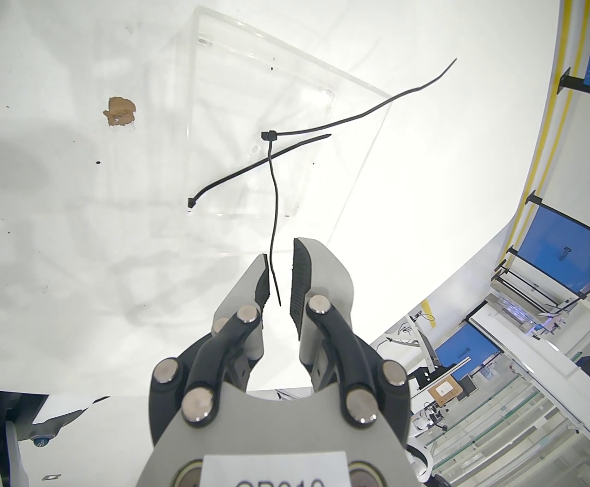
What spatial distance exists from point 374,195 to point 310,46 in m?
0.142

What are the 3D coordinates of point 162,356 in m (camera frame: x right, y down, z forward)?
(-0.119, 0.108, 0.216)

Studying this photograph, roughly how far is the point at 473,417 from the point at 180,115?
18.470 feet

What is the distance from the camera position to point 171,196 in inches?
5.40

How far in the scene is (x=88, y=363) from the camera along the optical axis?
18.0 centimetres

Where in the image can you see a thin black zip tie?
[276,207]

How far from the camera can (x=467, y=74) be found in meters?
0.180

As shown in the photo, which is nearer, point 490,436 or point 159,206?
point 159,206

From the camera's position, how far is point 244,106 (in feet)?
0.414

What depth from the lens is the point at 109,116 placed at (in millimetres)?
102

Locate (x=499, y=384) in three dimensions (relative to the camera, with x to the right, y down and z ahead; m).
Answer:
(3.558, 2.302, 3.395)

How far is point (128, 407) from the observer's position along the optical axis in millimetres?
1306

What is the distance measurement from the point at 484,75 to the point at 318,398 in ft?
0.993

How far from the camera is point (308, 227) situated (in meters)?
0.207

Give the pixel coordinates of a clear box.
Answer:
(296, 52)

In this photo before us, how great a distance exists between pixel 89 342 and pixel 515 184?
2.059 ft

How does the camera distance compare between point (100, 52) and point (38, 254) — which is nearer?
point (100, 52)

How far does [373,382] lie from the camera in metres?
0.066

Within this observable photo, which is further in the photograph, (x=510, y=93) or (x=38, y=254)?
(x=510, y=93)
